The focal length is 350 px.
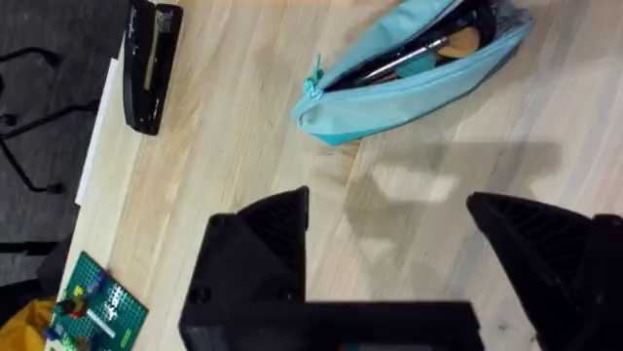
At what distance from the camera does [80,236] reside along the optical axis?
1.900ft

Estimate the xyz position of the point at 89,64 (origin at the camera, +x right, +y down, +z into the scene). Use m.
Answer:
(-1.099, -0.572, 1.773)

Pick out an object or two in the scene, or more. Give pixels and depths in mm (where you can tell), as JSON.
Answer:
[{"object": "bag", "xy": [409, 69]}, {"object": "green block", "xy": [91, 307], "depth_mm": 568}, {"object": "stapler", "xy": [152, 63], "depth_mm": 493}]

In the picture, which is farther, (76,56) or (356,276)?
(76,56)

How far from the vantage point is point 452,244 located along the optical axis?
37.3 centimetres

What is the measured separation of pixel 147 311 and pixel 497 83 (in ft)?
1.79

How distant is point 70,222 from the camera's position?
184.9 cm

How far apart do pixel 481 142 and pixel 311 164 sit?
186mm

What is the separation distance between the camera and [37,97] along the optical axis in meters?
1.93

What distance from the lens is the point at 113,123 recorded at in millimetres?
552

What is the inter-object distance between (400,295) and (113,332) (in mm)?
447

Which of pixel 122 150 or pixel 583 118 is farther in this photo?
pixel 122 150

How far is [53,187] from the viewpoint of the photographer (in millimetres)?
1871

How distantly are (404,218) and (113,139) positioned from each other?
45.3 centimetres

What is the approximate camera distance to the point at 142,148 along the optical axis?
1.738ft

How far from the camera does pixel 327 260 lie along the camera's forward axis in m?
0.42

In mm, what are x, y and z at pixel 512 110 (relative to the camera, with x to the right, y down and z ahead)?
(202, -68, 353)

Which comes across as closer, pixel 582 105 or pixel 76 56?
pixel 582 105
